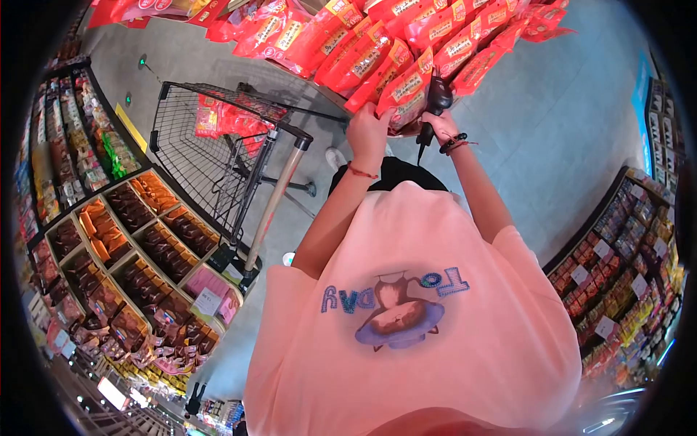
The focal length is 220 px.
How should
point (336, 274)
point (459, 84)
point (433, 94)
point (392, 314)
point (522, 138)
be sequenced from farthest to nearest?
point (522, 138)
point (433, 94)
point (459, 84)
point (336, 274)
point (392, 314)

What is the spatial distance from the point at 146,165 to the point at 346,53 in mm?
2435

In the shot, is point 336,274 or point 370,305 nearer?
point 370,305

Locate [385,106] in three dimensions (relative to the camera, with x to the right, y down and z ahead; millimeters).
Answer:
(54, -194, 354)

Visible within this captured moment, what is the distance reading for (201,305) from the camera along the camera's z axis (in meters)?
1.072

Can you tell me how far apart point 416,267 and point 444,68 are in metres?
0.392

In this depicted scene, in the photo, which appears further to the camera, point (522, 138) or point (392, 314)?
point (522, 138)

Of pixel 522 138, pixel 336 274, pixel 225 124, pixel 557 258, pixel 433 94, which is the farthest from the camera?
pixel 557 258

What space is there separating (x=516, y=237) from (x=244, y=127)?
1001mm

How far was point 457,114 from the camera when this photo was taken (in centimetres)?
113.9

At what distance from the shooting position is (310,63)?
0.345 metres

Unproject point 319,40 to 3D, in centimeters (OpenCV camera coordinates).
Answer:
(-6.4, -32.6, 31.3)

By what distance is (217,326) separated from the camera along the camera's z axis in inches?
42.01

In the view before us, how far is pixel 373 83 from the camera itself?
33.2 cm

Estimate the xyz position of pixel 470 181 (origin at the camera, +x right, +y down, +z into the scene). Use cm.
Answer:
(21.1, -6.6, 36.4)

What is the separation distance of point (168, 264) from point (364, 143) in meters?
1.502

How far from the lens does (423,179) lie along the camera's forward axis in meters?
0.603

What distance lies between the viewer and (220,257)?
1.448 metres

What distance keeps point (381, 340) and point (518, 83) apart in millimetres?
1590

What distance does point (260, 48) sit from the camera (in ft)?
1.152

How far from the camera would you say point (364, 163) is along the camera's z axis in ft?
1.190

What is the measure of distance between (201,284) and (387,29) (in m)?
1.591

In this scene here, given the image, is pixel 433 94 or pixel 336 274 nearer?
pixel 336 274
